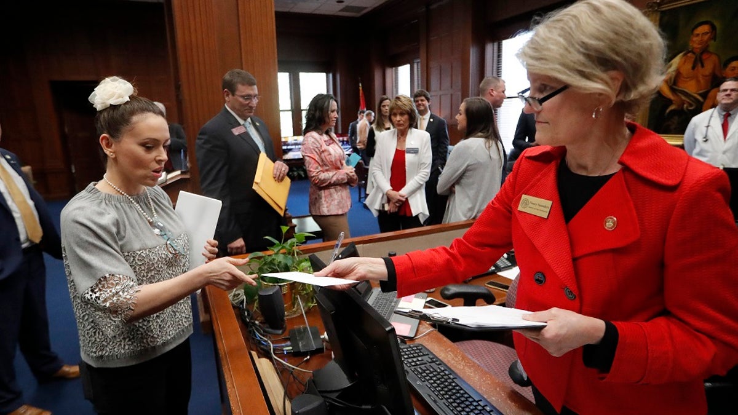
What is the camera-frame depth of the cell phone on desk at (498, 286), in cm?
215.1
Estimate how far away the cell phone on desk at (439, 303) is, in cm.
193.7
